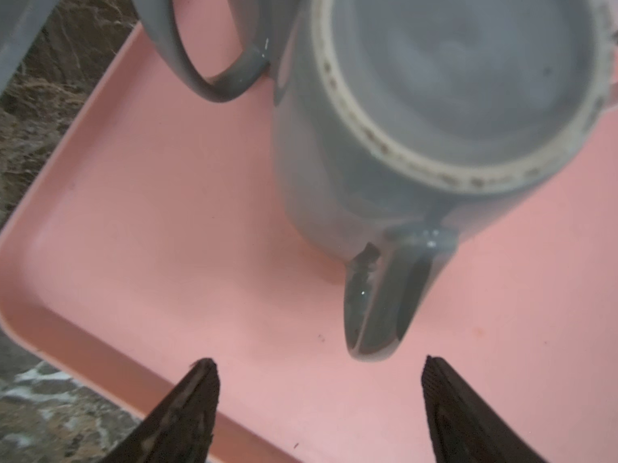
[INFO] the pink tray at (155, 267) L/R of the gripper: left
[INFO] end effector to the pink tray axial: 5.1 cm
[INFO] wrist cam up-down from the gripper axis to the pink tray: up 0.8 cm
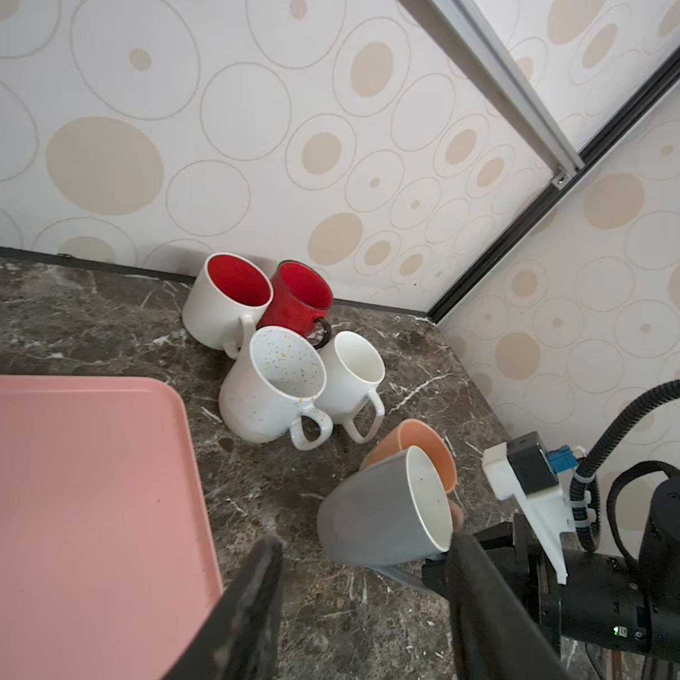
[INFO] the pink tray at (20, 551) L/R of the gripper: left
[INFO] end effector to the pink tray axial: 11.0 cm
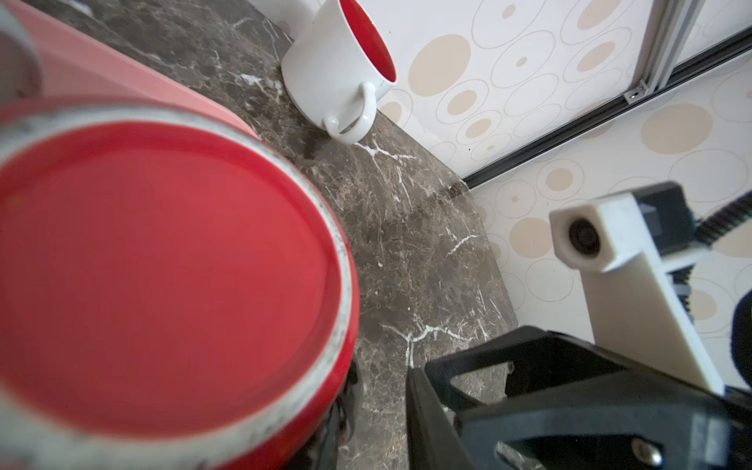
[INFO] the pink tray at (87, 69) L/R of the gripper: left
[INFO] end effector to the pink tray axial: 8.5 cm
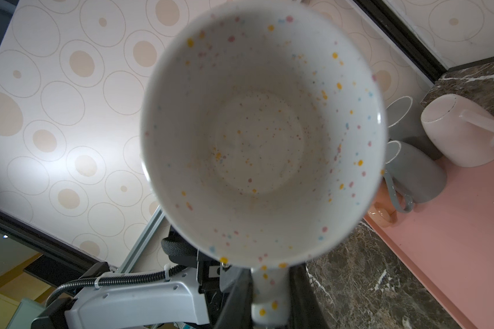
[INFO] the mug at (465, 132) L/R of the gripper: right
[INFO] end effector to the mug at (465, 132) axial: 21.6 cm
